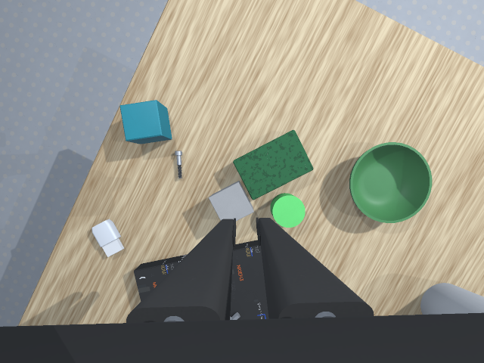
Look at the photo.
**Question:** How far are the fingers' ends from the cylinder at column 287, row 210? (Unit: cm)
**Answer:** 16.9 cm

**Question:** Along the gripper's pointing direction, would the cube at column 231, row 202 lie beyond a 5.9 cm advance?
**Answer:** Yes

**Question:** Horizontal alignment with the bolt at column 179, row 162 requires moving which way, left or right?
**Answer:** Left

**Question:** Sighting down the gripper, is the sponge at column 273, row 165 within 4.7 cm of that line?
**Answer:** Yes

